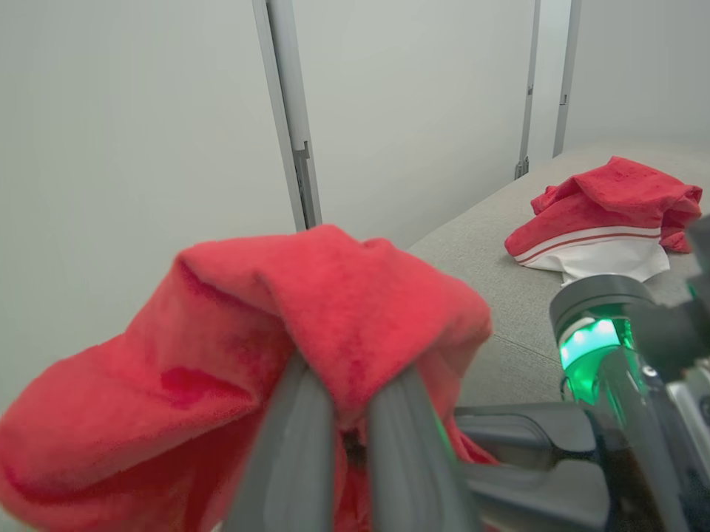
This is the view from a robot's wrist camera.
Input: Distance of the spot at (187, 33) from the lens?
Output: Looks like 50.2 cm.
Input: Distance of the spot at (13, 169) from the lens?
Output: Looks like 41.2 cm.
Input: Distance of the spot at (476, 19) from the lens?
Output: Looks like 98.5 cm.
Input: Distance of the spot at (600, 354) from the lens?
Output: Looks like 13.7 cm.
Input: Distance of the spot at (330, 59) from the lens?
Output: Looks like 68.7 cm.
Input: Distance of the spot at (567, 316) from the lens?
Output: Looks like 15.2 cm.
